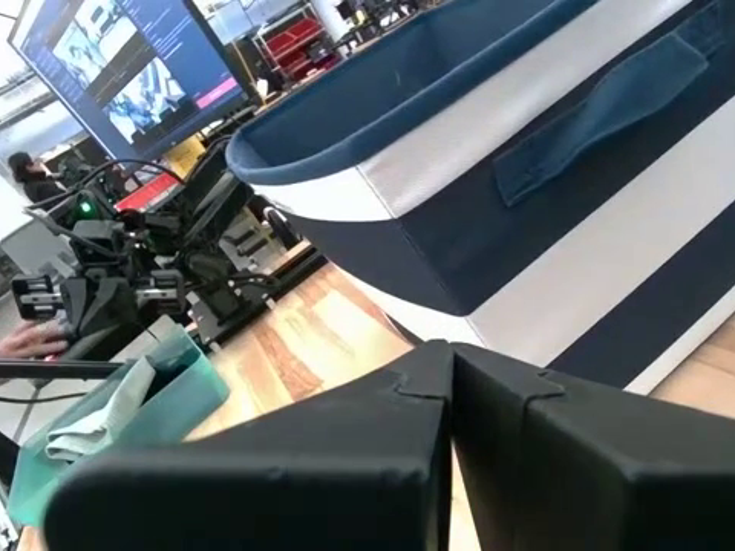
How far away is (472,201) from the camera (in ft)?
0.721

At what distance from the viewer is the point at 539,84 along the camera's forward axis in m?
0.211

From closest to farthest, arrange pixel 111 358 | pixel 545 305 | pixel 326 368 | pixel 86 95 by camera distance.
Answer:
pixel 545 305, pixel 326 368, pixel 111 358, pixel 86 95

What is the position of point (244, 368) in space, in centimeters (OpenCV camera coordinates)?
(-17.0, 12.9, 70.1)

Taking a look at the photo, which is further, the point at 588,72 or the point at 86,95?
the point at 86,95

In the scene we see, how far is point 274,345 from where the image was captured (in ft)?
2.328

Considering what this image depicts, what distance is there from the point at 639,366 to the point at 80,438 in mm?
633

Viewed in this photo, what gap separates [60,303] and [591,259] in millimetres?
628

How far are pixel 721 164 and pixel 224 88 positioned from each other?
40.30 inches

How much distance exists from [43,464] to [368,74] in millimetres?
659

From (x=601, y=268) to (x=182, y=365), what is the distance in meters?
0.667

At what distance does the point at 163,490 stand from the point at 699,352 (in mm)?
392

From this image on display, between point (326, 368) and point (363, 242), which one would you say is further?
point (326, 368)

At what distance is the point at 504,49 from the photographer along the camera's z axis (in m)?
0.201

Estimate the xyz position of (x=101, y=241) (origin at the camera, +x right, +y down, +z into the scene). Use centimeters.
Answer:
(-32.6, -4.3, 63.2)

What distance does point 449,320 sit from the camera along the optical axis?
26.1 centimetres

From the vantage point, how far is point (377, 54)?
0.556 metres

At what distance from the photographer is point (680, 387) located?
1.052ft

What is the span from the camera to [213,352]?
0.800 m

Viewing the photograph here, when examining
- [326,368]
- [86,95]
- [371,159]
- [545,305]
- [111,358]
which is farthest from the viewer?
[86,95]

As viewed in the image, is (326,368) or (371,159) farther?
(326,368)

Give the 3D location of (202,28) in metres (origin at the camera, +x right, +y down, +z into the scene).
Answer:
(-0.325, -0.492, 1.005)

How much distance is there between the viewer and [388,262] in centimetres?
26.0
